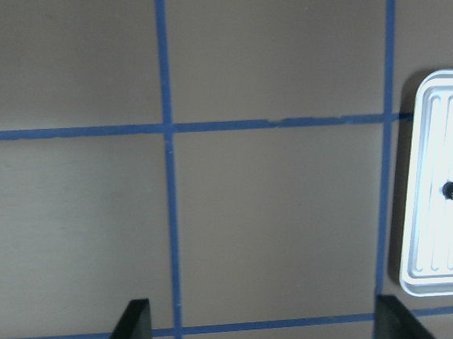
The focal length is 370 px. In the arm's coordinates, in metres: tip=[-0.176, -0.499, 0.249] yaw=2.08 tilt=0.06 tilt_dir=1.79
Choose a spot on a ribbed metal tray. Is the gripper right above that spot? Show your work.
Ribbed metal tray: pixel (444, 227)
Spot straight below the gripper: (231, 194)
Error right in the picture ≈ 0.250 m
Error up in the picture ≈ -0.048 m
Picture right, in the arm's axes = (cos(yaw), sin(yaw)) = (cos(2.08), sin(2.08)) = (-0.487, 0.873)
Picture up, in the arm's axes = (-sin(yaw), cos(yaw)) = (-0.873, -0.487)
Move = error right × picture right + error up × picture up = 0.250 × (-0.487, 0.873) + (-0.048) × (-0.873, -0.487) = (-0.080, 0.242) m
Target = tip + move = (-0.176, -0.499) + (-0.080, 0.242) = (-0.256, -0.257) m
Distance to move = √((-0.080)² + 0.242²) = 0.255 m
Lined up (within 0.02 m)? 0.255 ≥ 0.02, so no
